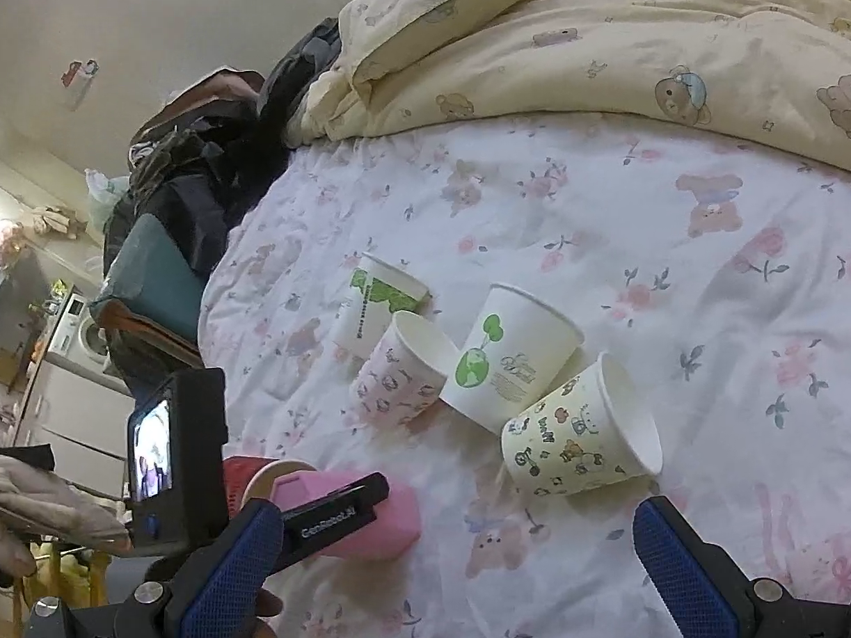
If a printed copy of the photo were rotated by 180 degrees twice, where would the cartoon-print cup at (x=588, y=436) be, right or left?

Right

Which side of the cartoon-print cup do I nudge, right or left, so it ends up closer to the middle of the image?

Right

